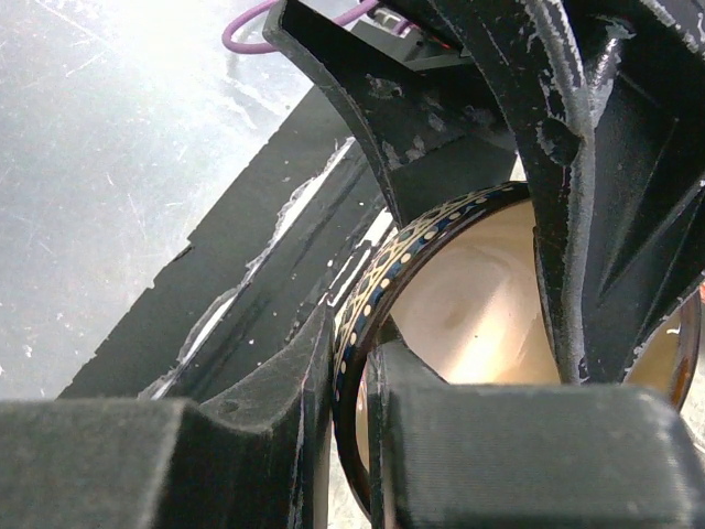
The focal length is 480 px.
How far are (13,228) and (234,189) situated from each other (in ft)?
0.506

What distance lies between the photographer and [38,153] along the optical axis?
1.211 ft

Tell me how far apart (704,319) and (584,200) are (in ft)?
1.157

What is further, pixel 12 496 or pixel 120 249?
pixel 120 249

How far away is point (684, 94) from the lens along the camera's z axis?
0.091 metres

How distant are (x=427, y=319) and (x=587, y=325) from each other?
5.6cm

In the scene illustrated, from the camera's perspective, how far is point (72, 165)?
36.6 centimetres

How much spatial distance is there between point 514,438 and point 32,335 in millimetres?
365

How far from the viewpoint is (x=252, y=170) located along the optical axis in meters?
0.371

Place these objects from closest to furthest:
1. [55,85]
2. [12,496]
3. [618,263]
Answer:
[12,496] → [618,263] → [55,85]

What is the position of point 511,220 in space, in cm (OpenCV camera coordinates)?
(5.0, -1.4, 14.6)

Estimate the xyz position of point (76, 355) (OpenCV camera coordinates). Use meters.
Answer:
(-0.179, 0.059, 0.318)

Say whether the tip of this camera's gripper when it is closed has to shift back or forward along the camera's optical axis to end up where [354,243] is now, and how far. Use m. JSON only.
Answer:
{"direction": "forward", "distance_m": 0.209}

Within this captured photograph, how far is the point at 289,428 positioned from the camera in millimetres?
59

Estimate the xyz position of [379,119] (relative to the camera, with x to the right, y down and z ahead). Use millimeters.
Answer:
(9, -46, 151)

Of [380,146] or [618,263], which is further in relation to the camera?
[380,146]

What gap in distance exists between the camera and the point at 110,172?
366mm

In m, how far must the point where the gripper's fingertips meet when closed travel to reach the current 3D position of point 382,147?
0.056

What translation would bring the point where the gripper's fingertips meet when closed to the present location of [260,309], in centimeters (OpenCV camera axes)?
(-6.5, 1.3, 18.6)

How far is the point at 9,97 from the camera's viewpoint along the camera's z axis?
1.267 ft

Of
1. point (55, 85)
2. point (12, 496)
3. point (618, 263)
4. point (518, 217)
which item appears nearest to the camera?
point (12, 496)

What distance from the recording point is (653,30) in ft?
0.252

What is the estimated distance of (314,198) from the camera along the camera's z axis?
36.6cm

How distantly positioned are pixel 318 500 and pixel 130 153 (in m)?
0.358

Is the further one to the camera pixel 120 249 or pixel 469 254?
pixel 120 249

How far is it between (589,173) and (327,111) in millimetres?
333

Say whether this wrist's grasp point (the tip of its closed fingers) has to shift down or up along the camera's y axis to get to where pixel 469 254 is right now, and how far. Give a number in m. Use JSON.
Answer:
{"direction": "up", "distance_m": 0.021}
